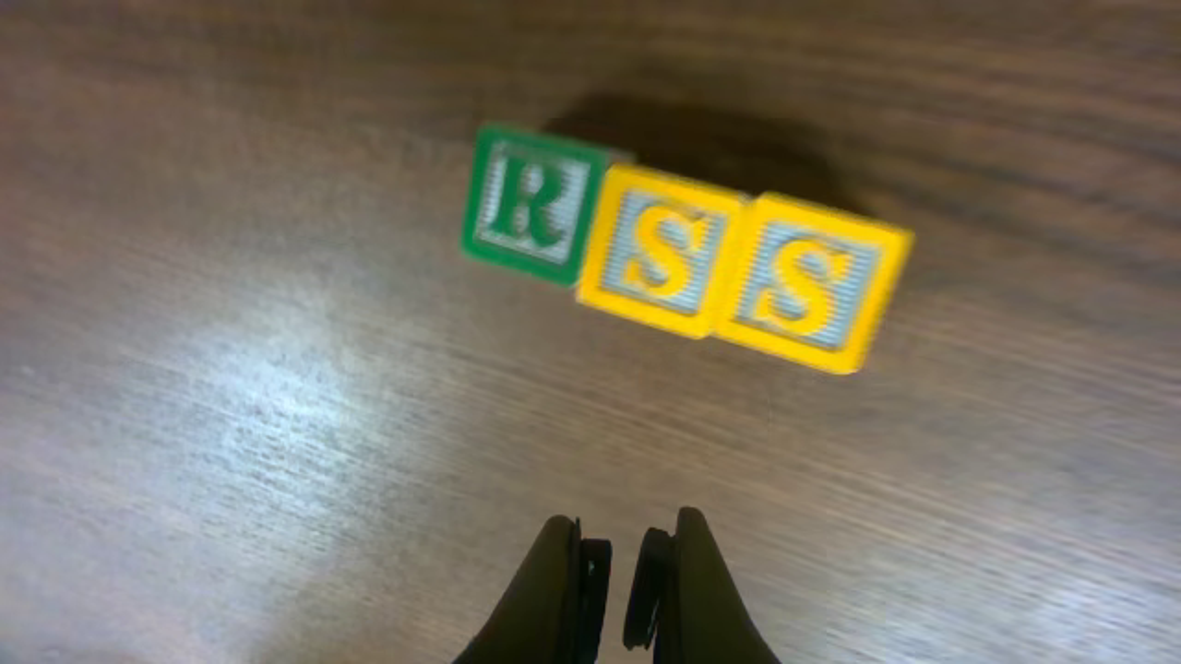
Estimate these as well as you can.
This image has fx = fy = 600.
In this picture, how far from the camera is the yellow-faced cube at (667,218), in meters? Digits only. 0.126
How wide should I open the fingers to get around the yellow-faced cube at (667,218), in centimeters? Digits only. 3.0
